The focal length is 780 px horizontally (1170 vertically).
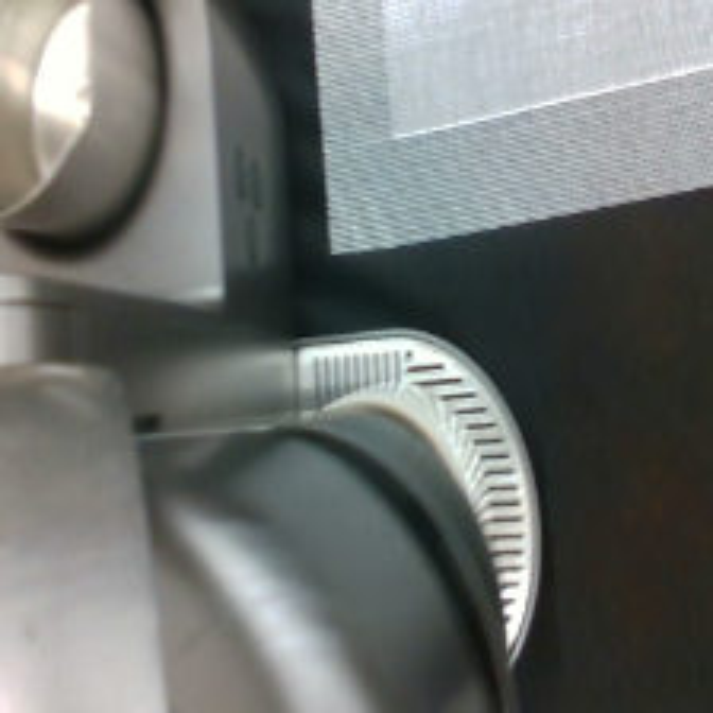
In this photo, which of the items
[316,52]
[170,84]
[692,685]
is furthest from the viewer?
[316,52]

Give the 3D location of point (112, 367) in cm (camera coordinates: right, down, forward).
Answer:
(-7.6, 0.2, 23.3)

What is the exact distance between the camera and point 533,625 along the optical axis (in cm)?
43.6

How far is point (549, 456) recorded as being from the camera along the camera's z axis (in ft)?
1.429

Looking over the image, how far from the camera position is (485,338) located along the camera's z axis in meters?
0.442

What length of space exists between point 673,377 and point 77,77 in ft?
1.074

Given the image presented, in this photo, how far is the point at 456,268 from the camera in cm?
44.5

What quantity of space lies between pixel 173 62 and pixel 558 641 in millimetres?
284

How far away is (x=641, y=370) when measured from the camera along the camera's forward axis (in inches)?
16.87

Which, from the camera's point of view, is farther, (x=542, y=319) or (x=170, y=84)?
(x=542, y=319)

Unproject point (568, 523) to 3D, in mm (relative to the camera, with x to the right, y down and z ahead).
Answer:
(111, 61, 434)

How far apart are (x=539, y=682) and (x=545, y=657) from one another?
10mm

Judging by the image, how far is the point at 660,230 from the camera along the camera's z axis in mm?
428

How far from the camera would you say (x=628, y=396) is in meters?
0.429

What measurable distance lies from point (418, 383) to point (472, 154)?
9.5cm

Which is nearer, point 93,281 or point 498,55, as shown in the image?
point 93,281

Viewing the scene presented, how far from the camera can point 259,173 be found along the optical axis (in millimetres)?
392

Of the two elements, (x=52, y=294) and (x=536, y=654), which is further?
(x=536, y=654)

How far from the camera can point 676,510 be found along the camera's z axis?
0.425m

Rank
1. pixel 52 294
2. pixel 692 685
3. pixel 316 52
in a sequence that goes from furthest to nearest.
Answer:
pixel 316 52 → pixel 692 685 → pixel 52 294

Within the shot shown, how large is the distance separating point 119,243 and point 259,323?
0.070 m

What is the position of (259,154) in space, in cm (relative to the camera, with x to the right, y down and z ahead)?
(-5.5, -6.8, 39.4)

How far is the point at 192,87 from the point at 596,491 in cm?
25.6
